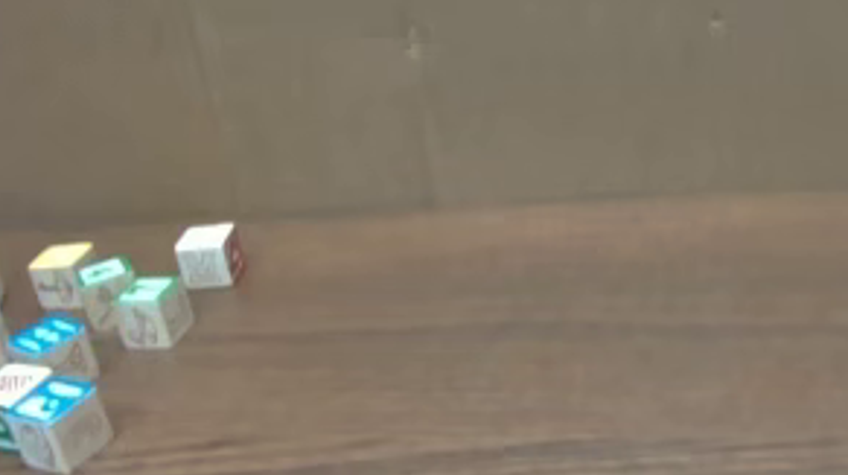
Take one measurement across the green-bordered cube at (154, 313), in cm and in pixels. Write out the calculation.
Actual span ≈ 3.9 cm
Edges: (118, 313), (190, 313)
Apparent span = 190 - 118 = 72 px
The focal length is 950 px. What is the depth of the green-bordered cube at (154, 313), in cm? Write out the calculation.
Distance from the camera = focal length * actual span / apparent span = 950 * 3.9 / 72 = 51.5 cm
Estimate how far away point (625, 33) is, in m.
0.585
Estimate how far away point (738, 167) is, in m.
0.611
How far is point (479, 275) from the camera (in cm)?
55.8
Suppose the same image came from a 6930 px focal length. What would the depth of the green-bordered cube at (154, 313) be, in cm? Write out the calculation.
Distance from the camera = focal length * actual span / apparent span = 6930 * 3.9 / 72 = 375.4 cm
